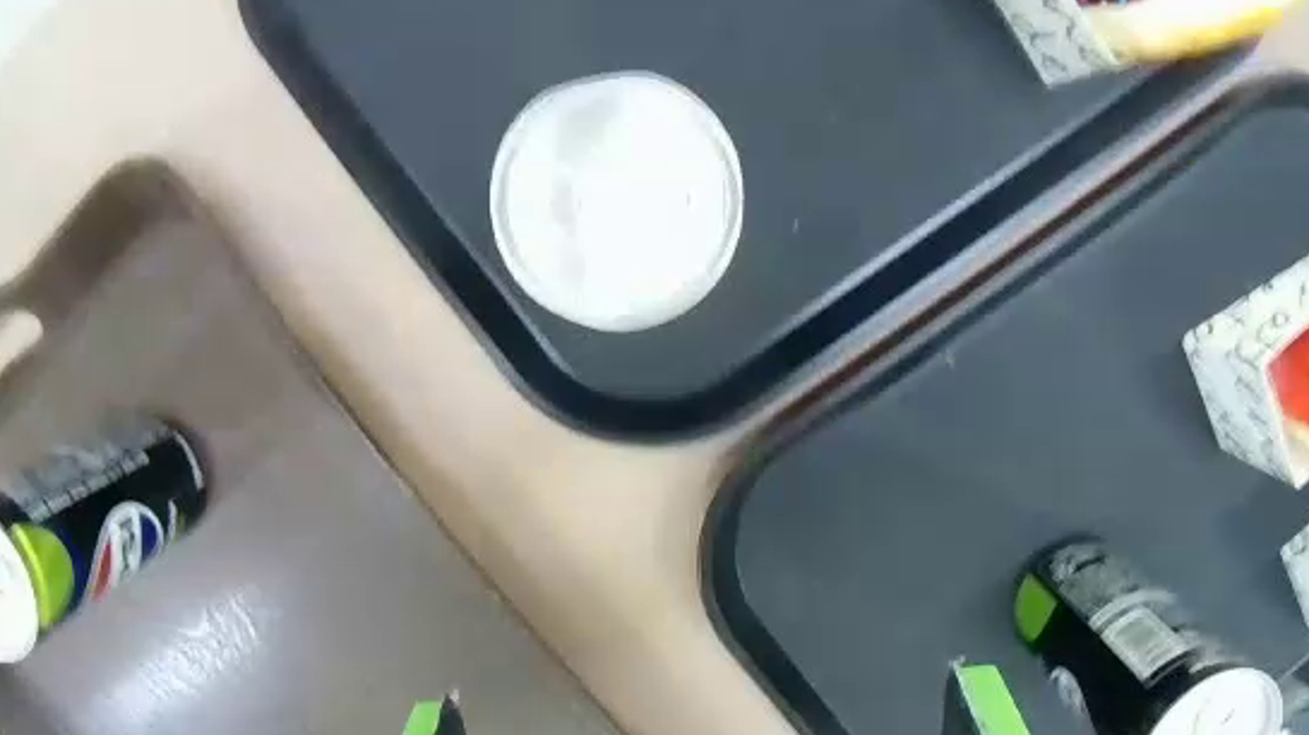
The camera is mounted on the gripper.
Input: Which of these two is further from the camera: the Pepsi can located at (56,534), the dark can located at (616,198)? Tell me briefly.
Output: That would be the dark can.
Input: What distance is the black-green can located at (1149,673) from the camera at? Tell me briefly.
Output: It's 219 millimeters away.
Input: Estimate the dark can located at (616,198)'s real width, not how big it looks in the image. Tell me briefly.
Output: That'd be about 85 millimeters.
